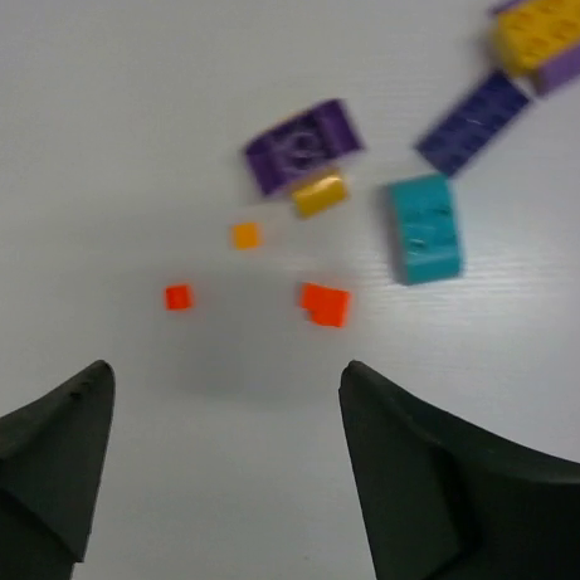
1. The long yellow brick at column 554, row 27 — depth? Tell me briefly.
Estimated at 261 millimetres.
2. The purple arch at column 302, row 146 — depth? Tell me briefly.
Estimated at 266 millimetres.
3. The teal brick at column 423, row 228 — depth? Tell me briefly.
Estimated at 277 millimetres.
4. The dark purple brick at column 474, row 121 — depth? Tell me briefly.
Estimated at 294 millimetres.
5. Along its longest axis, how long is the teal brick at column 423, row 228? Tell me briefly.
Probably 60 millimetres.
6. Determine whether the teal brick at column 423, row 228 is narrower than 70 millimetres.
Yep
